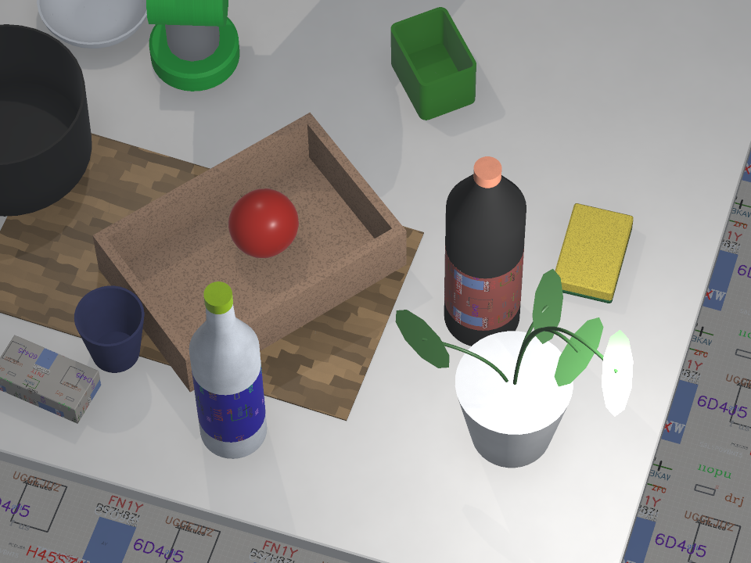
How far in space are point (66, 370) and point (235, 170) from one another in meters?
0.313

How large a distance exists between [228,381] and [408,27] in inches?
23.61

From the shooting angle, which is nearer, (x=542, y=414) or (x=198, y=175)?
(x=542, y=414)

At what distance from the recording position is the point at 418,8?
3561 millimetres

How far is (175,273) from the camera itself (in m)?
3.362

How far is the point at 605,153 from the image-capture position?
3.447 metres

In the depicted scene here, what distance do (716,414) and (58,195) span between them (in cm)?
130.4

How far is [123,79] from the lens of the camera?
351.1 cm

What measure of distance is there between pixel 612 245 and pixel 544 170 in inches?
5.69

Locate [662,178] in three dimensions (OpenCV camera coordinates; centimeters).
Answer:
(34.3, -12.3, 342.8)

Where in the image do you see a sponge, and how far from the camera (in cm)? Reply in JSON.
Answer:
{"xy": [594, 252], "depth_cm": 334.6}

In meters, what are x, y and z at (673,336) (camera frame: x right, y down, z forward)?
(0.344, 0.064, 3.317)

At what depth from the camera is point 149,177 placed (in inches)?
135.23

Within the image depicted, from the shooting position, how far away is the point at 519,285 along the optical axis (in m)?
3.245

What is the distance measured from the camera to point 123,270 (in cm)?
328.0

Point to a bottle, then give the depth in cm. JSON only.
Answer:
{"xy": [228, 378], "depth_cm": 308.3}

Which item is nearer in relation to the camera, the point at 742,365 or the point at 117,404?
the point at 117,404

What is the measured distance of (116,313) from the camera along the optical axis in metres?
3.296

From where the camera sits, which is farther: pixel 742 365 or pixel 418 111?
pixel 742 365
